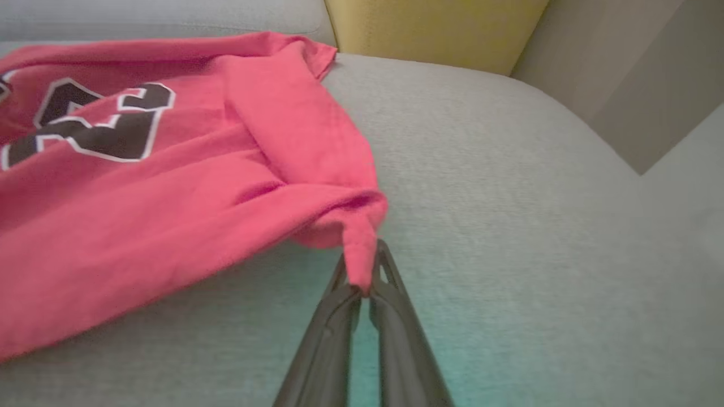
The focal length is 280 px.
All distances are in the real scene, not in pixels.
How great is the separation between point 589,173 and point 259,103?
28.5 cm

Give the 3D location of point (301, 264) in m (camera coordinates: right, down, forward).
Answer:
(-0.030, 0.019, 0.137)

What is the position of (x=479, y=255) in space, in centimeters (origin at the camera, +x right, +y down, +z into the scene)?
(7.0, 1.8, 16.6)

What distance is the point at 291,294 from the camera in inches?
5.12

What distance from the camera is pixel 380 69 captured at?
0.303 meters

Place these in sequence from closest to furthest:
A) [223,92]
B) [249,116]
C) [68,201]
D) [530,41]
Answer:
[68,201]
[249,116]
[223,92]
[530,41]

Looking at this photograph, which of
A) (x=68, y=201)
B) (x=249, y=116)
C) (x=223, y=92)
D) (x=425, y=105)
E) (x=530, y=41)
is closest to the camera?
(x=68, y=201)

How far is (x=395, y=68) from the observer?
0.314m

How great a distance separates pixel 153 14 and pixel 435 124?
0.469m

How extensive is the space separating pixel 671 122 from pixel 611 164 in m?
0.318

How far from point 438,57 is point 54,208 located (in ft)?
1.673

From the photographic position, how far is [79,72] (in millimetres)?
168

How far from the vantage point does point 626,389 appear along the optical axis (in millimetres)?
136

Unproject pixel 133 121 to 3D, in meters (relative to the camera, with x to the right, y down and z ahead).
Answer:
(-0.126, -0.057, 0.149)

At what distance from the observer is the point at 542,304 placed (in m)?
0.155

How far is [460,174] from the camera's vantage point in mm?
207

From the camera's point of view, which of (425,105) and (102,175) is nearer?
(102,175)

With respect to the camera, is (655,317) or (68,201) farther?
(655,317)

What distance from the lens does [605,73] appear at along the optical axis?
0.372 metres

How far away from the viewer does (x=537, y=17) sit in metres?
0.440

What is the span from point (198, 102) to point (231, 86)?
0.93 inches

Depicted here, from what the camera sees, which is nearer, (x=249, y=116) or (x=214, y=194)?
(x=214, y=194)

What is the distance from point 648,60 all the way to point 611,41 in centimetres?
5.4
